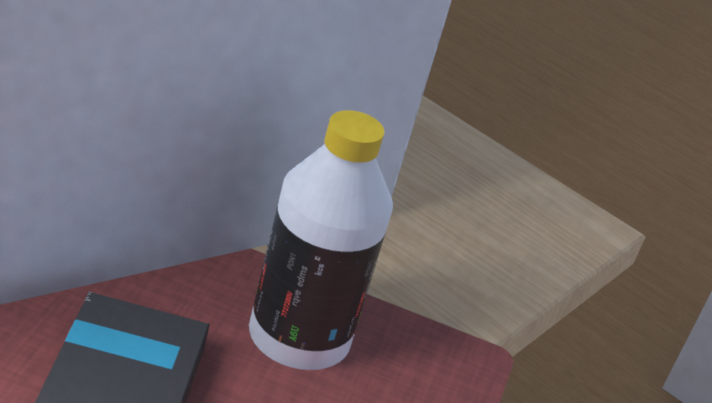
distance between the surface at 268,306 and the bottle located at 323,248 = 0.062 m
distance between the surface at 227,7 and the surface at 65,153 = 0.117 m
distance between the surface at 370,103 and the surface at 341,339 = 0.154 m
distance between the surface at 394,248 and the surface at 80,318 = 0.235 m
